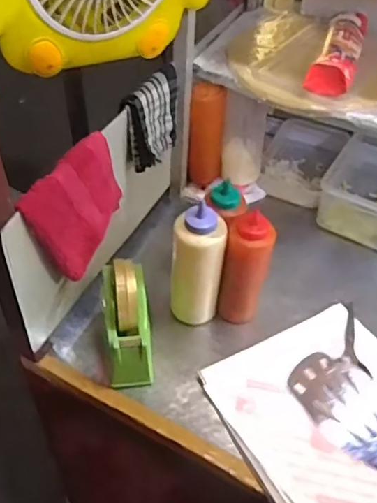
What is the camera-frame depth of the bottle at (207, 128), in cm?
88.4
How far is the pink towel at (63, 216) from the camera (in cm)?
65.2
